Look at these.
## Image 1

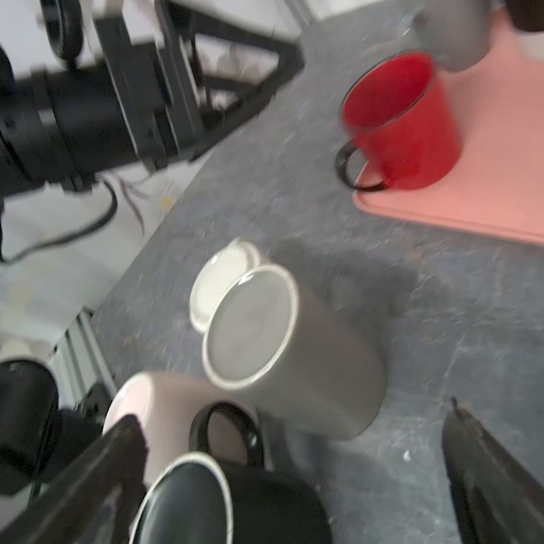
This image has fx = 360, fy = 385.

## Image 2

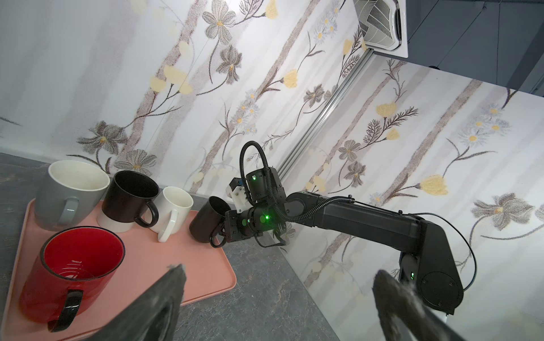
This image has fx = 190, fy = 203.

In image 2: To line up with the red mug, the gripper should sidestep left.
